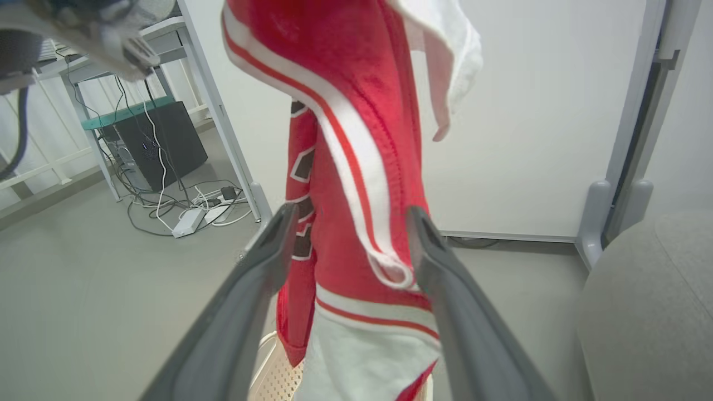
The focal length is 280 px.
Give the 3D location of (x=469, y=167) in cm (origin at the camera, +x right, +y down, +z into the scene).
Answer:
(28.7, -7.6, 67.2)

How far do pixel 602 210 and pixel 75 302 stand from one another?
167.5 cm

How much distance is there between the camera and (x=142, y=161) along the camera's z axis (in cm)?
158.0

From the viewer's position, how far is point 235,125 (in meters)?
0.834

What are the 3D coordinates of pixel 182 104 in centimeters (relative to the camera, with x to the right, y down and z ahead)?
(-120.7, -66.3, 188.6)

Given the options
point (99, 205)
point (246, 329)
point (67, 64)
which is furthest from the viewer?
point (99, 205)

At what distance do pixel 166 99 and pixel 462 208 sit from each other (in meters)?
1.977

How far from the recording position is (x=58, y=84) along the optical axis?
1.869 m

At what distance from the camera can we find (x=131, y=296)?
2.994 ft

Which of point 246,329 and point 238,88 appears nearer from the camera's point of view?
point 246,329

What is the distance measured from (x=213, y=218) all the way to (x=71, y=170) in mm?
1811

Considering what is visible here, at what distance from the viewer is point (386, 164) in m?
0.103

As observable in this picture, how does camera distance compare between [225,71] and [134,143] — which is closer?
[225,71]

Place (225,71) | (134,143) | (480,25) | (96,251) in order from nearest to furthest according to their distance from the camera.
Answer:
(480,25) → (225,71) → (96,251) → (134,143)

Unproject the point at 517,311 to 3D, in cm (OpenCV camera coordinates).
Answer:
(38.5, 26.6, 62.7)

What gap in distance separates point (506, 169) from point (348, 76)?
66.1 cm

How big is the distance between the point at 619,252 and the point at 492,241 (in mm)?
460

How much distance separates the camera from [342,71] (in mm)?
97

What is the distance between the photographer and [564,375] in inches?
19.41

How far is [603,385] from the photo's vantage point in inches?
13.24

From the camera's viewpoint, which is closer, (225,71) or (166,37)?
(225,71)

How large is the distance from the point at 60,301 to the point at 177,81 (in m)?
1.505

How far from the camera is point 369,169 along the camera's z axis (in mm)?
101
